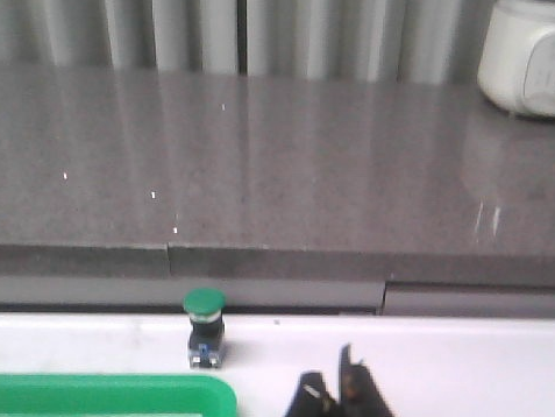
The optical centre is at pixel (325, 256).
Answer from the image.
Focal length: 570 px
Measured from the gripper fingertips, where does the green button sit? Use centimeters and the camera axes x right, y down, z forward, and give x, y, z. -> [-11.5, 0.8, 41.1]
